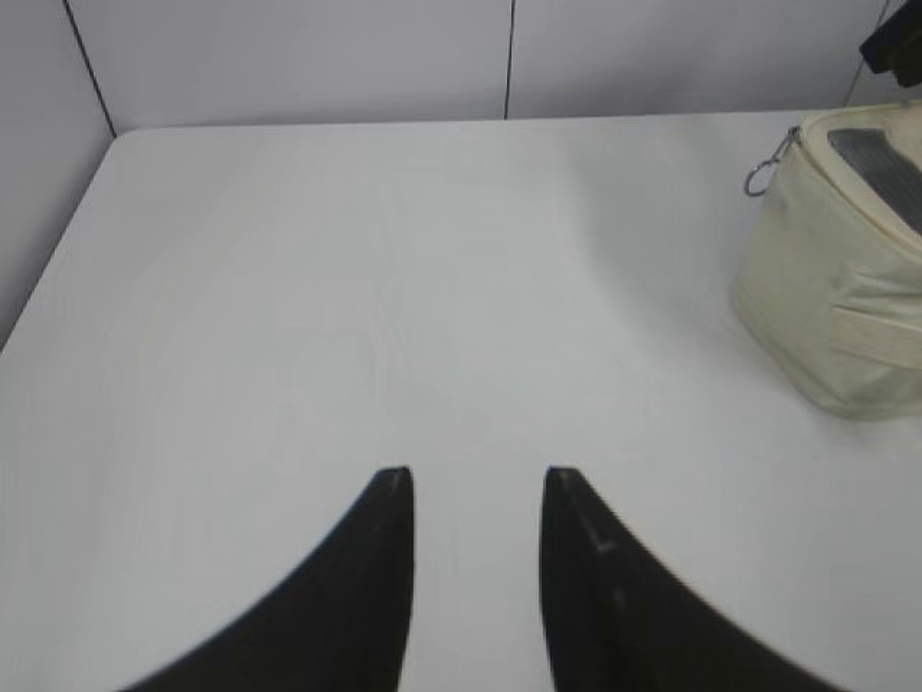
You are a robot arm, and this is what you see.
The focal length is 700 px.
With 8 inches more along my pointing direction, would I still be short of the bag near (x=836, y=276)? Yep
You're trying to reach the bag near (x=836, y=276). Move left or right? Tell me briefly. I'm going with right.
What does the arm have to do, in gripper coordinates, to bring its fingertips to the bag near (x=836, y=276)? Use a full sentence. It's 8.1 inches to the right, 1.7 inches down and 11.3 inches forward in the gripper's frame.
